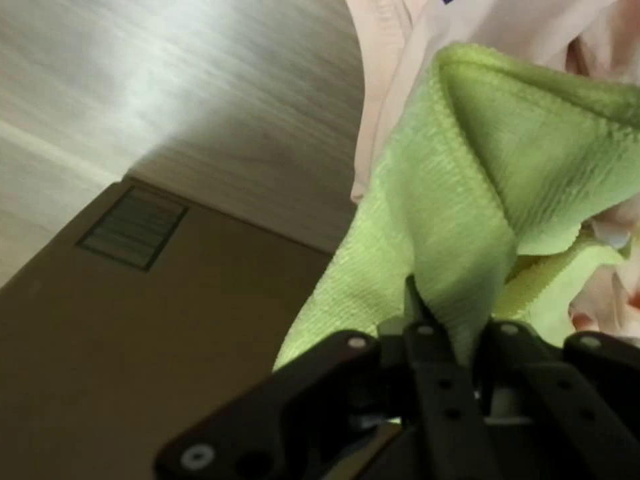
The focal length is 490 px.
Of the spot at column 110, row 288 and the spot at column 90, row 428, the spot at column 90, row 428 is higher.
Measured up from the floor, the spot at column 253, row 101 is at 0.000m.
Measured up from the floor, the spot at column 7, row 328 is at 0.148m.
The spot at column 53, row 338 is 0.146m above the floor.
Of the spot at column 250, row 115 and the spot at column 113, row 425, the spot at column 250, row 115 is lower.
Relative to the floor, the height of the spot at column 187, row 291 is 0.090m.
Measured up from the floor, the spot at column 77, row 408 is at 0.174m.
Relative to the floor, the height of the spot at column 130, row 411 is 0.169m.
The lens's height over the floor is 0.296m.
